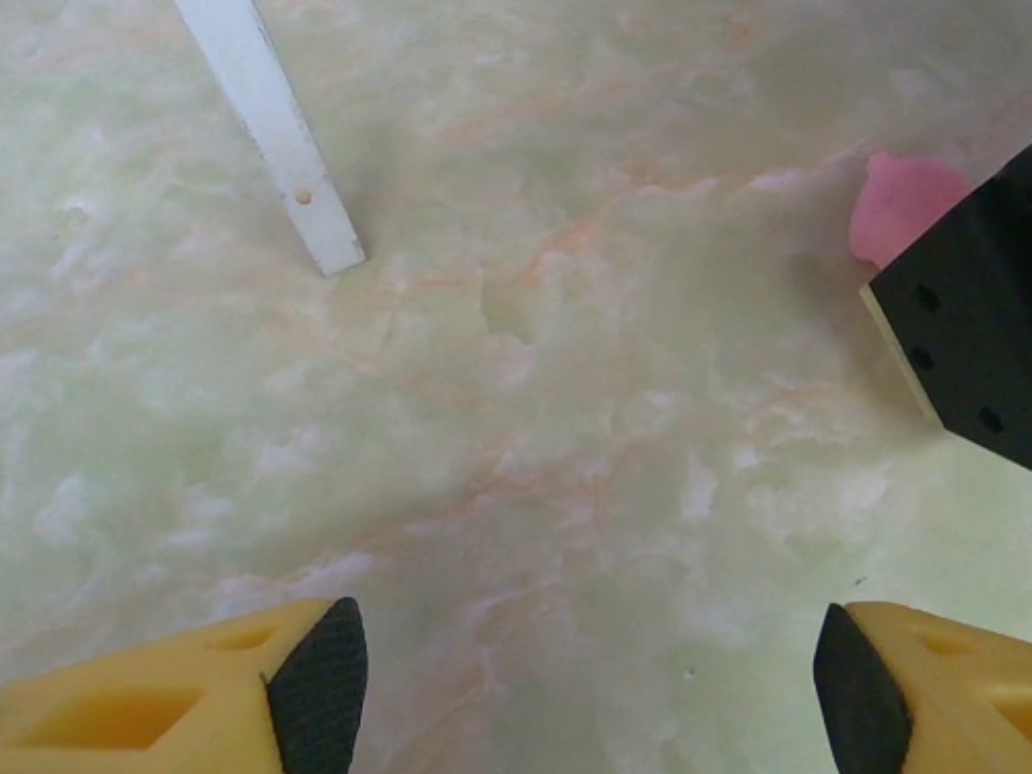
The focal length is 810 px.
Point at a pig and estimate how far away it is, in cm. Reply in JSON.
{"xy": [899, 204], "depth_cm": 19.8}
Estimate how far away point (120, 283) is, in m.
0.206
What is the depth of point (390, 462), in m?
0.188
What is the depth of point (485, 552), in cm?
18.0
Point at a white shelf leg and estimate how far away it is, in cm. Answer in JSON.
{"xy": [237, 50], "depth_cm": 14.0}
